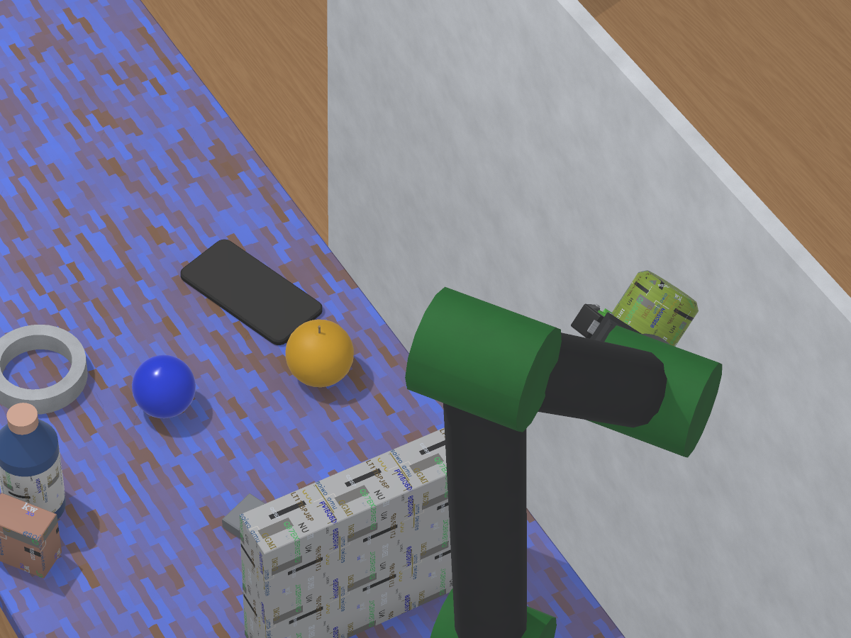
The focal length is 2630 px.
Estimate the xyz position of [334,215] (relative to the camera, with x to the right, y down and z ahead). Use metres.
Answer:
(-0.132, -0.150, 3.823)

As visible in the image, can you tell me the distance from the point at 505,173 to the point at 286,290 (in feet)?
1.48

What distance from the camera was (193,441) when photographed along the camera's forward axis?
9.026 ft

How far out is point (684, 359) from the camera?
215.5 cm

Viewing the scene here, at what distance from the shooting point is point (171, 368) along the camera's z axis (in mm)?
2731

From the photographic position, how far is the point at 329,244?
3.89 m

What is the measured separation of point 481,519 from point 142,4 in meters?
1.26

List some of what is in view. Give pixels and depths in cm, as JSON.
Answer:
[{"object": "box", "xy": [28, 536], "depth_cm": 258.5}, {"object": "phone", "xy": [250, 291], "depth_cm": 288.0}]

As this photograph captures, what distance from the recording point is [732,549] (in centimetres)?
305.8

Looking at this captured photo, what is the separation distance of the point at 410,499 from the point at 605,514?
35.97 inches

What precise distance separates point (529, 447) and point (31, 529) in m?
1.05

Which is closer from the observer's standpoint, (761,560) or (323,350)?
(323,350)

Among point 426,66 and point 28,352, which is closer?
point 28,352

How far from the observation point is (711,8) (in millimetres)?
4545

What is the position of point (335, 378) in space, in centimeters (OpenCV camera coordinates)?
(-9.5, 6.3, 277.4)

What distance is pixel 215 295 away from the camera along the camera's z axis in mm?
2875

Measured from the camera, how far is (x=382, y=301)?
12.402ft

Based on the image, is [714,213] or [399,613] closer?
[399,613]
